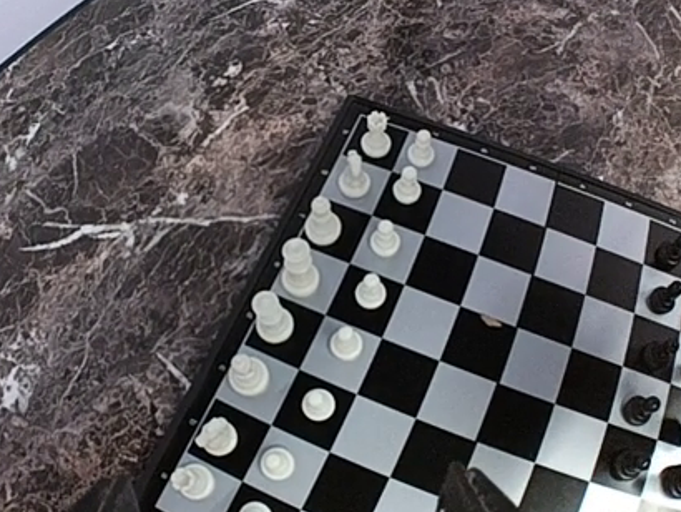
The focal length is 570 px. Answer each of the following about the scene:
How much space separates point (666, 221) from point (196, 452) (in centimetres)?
29.7

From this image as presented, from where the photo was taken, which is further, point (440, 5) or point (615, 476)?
point (440, 5)

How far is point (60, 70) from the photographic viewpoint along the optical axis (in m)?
0.397

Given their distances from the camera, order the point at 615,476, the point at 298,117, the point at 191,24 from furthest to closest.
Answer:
1. the point at 191,24
2. the point at 298,117
3. the point at 615,476

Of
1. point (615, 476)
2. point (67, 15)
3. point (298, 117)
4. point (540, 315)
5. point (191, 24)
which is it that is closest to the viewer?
point (615, 476)

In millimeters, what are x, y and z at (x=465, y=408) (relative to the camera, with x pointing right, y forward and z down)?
(63, 273, 75)

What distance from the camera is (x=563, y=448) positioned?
26.2 cm

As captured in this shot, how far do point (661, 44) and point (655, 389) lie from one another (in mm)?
286

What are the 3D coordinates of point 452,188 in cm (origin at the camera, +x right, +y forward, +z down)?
(6.5, 32.5, -3.8)

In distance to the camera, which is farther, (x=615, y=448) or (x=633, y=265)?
(x=633, y=265)

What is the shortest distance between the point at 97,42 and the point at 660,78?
449 mm

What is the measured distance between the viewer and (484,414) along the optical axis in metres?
0.272

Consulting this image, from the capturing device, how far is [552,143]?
35.7 centimetres

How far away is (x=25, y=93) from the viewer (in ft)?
1.278

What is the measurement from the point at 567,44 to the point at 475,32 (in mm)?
73

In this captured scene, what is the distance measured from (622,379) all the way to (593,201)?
10.6 cm

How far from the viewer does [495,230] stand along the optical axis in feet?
1.027

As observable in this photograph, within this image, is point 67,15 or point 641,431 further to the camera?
point 67,15

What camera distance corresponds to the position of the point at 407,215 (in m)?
0.318

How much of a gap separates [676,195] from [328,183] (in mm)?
235

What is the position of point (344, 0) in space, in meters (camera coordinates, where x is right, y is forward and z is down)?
(0.006, 0.417, -0.199)

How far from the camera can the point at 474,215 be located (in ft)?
1.042

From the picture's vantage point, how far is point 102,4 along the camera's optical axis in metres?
0.429
